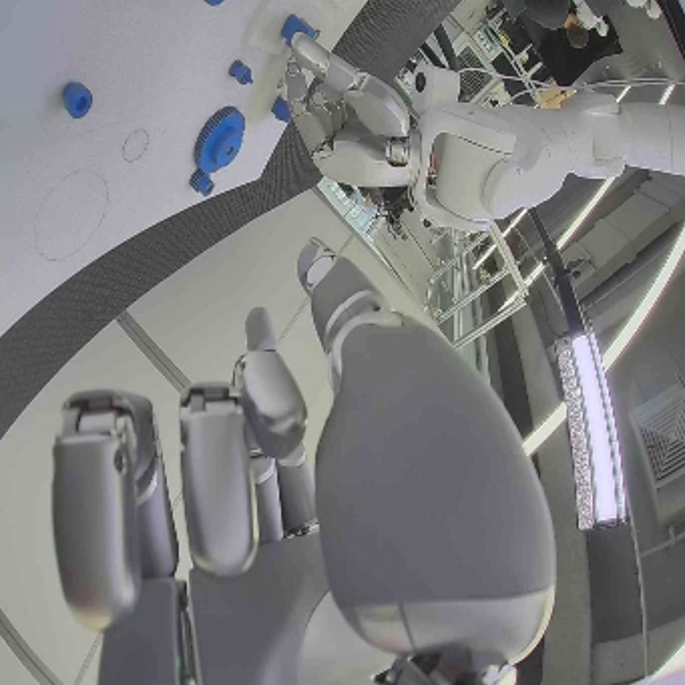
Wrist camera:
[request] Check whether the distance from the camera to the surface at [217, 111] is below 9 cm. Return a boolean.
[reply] False
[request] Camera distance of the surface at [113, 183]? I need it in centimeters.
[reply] 15.2
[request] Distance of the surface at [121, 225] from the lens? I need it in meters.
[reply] 0.190
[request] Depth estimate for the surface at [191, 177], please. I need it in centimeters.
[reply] 24.5
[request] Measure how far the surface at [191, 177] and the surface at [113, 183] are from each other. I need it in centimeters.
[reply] 10.3
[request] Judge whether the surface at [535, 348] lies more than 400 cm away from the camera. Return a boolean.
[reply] False
